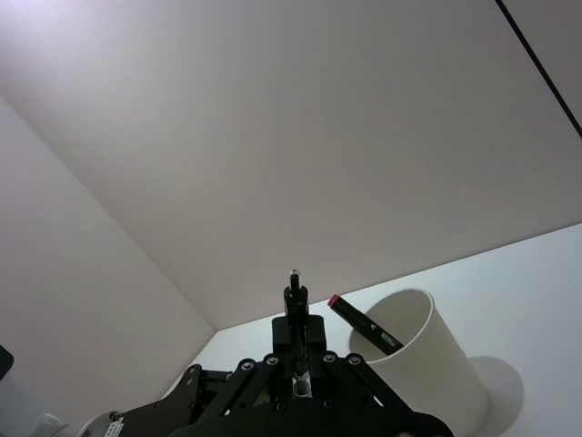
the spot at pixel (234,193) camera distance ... 68.4 centimetres.
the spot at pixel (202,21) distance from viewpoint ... 52.2 centimetres.
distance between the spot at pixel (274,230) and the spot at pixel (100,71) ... 45.0 centimetres.
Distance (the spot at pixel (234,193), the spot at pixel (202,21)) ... 29.2 centimetres.
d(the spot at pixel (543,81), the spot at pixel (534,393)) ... 29.8 centimetres.
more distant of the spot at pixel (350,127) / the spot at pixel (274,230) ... The spot at pixel (274,230).
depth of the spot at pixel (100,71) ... 67.8 centimetres.
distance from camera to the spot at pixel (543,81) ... 36.1 centimetres.
